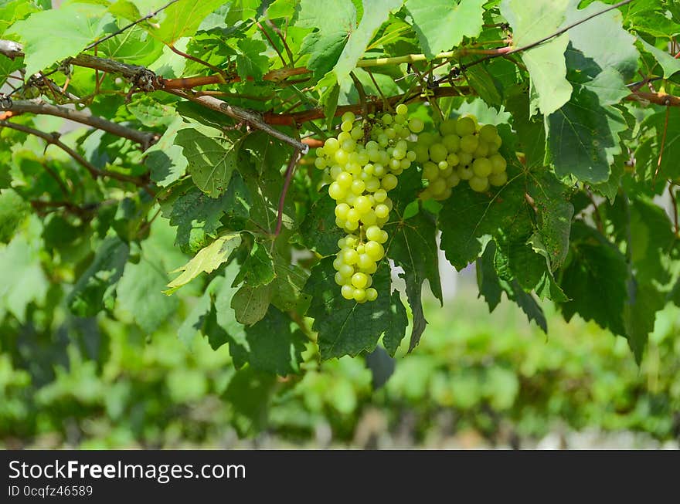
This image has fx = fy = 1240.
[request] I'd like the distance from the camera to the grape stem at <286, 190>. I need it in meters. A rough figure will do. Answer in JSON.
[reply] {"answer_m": 1.2}
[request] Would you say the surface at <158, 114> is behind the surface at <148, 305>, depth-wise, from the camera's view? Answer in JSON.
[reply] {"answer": false}
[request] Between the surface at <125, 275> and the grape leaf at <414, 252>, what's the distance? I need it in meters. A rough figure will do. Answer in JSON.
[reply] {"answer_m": 0.5}
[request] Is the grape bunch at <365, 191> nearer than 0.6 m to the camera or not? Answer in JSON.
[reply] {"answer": false}
